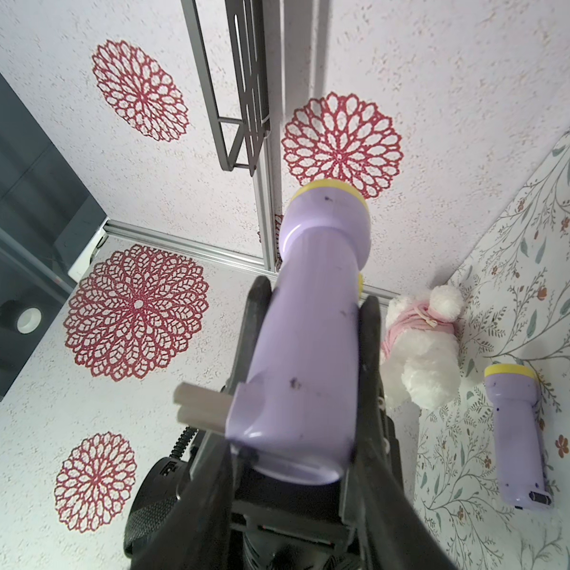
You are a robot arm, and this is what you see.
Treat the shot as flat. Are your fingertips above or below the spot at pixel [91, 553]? above
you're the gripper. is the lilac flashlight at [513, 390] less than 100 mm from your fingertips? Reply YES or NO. NO
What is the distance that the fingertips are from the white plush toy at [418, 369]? 38.8 cm
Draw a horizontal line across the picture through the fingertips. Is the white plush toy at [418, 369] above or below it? above
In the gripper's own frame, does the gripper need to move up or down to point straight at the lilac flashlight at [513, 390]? down
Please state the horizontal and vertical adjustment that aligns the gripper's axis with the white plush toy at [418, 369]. right by 17.0 cm, then down by 21.0 cm
